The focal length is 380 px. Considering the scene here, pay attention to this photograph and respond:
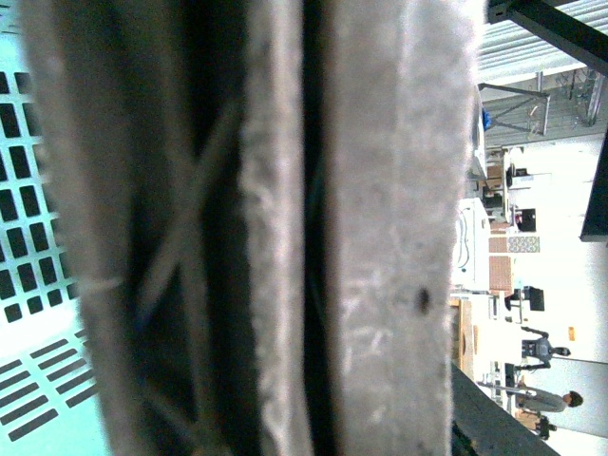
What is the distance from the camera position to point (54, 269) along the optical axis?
11.01 inches

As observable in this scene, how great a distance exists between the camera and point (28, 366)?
253 millimetres

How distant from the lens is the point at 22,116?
246mm

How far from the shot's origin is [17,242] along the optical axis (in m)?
0.26

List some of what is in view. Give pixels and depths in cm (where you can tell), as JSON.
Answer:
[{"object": "slotted basket wall", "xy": [28, 285], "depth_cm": 26.6}, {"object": "handles", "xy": [380, 237]}]

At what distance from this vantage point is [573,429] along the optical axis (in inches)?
2.42
